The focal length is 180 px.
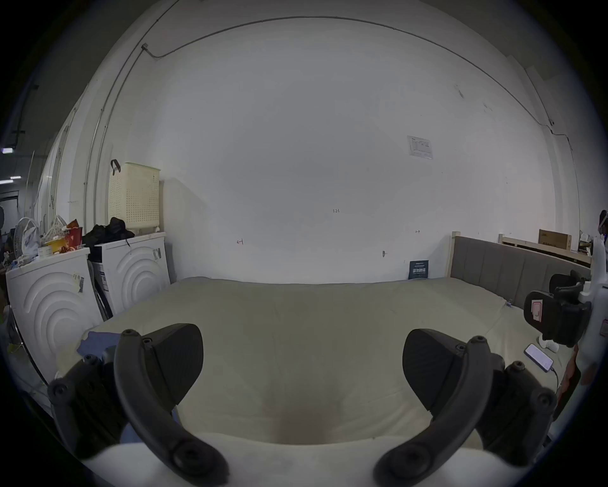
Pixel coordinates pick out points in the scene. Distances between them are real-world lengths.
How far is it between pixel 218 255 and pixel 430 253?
1553mm

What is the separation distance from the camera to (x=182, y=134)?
1.060 metres

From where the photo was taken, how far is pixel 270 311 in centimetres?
76.0

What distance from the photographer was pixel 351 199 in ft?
3.626

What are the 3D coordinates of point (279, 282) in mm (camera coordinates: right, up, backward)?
(-167, -259, -1189)

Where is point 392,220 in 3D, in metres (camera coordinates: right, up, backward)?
(0.596, 0.160, -1.113)

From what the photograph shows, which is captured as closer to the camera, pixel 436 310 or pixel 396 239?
pixel 436 310

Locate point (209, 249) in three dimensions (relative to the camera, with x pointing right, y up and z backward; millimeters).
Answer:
(-683, -39, -1179)

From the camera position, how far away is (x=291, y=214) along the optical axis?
112.9 cm

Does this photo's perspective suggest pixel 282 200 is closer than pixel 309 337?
No

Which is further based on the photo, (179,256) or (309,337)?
(179,256)

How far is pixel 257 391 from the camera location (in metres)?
0.334

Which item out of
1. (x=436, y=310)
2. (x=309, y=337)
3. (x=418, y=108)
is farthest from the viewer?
(x=418, y=108)

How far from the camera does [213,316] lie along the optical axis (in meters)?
0.674

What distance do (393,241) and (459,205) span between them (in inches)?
27.35

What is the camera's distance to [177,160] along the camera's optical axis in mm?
1096

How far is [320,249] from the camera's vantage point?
1151mm

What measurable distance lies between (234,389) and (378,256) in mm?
1096

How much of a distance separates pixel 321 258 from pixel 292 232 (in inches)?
9.86

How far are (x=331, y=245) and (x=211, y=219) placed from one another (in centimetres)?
85.3

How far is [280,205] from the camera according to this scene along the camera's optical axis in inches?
44.26

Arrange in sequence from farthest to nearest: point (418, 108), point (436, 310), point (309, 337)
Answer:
point (418, 108) → point (436, 310) → point (309, 337)

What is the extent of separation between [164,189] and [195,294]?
0.933 m
